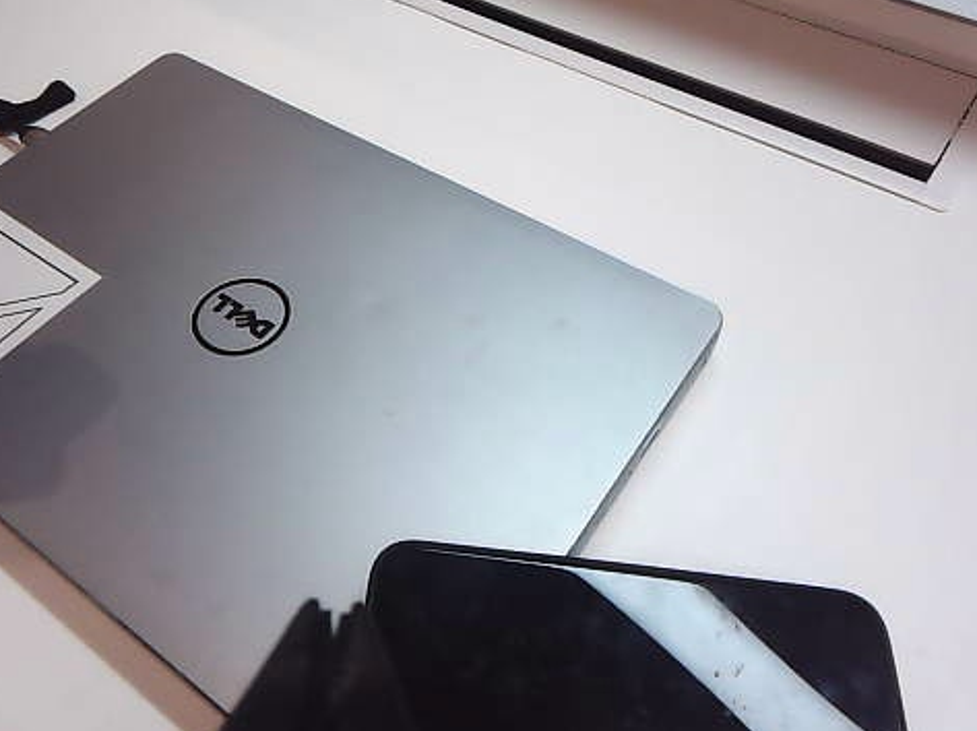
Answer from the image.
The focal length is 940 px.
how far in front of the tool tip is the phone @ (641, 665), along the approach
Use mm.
119
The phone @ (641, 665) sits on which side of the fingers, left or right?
right
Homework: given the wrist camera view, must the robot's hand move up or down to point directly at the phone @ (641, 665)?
down
